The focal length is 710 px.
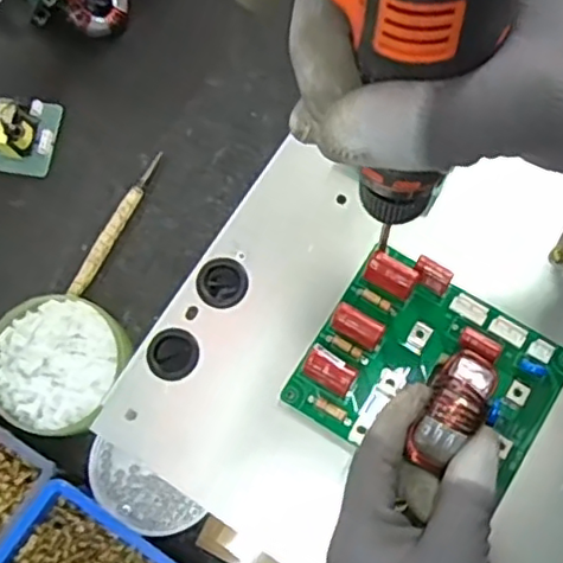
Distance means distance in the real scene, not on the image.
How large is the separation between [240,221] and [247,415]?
4.51 inches

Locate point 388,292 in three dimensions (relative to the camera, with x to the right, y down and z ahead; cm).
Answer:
(5.8, 0.6, 38.3)

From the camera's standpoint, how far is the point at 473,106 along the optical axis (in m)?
0.184

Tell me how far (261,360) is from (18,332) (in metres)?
0.218

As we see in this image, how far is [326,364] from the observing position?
1.193ft

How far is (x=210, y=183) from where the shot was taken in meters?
0.590

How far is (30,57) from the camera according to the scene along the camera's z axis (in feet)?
2.057

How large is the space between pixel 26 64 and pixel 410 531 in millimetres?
512

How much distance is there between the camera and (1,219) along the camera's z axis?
0.596m

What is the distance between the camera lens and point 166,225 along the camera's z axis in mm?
581

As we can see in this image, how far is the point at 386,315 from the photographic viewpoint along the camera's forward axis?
382 millimetres

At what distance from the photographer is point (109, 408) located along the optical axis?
0.402m

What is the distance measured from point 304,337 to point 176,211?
0.215 m

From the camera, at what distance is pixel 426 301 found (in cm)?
38.5

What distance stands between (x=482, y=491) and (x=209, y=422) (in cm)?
16.0

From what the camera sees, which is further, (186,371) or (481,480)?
(186,371)

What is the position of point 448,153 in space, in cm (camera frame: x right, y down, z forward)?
(4.5, -3.5, 19.0)

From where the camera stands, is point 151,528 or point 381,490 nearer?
point 381,490

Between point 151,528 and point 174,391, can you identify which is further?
point 151,528

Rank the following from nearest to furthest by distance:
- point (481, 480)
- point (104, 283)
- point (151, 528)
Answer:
point (481, 480), point (151, 528), point (104, 283)

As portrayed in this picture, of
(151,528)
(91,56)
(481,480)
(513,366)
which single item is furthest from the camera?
(91,56)

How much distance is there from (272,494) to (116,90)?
1.268 feet

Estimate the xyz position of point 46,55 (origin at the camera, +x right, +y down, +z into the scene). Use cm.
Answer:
(-20.1, -19.4, 62.5)
